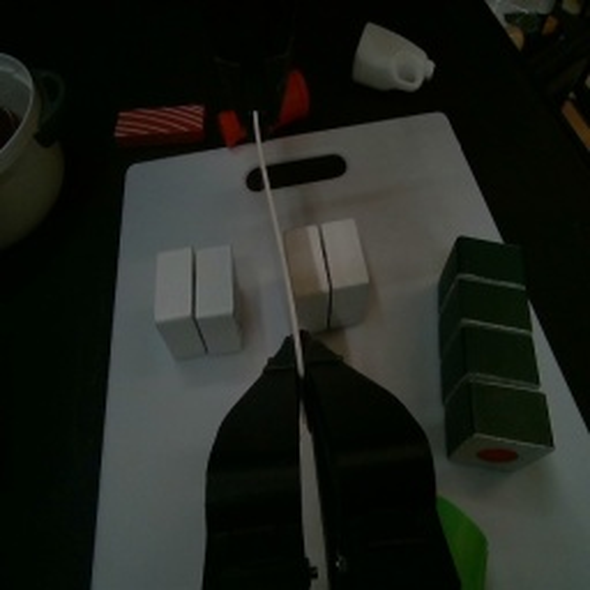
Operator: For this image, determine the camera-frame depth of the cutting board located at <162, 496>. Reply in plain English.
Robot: Seen from the camera, the cutting board located at <162, 496> lies at a depth of 8.1 in.
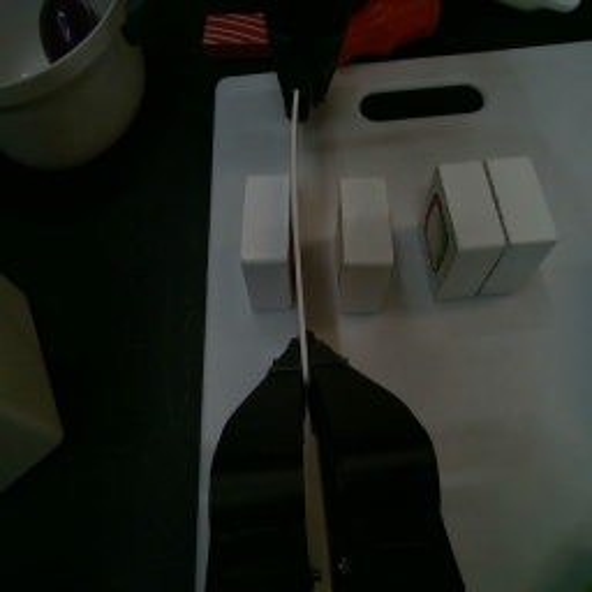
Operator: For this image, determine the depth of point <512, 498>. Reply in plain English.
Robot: Seen from the camera, point <512, 498> lies at a depth of 6.4 in.
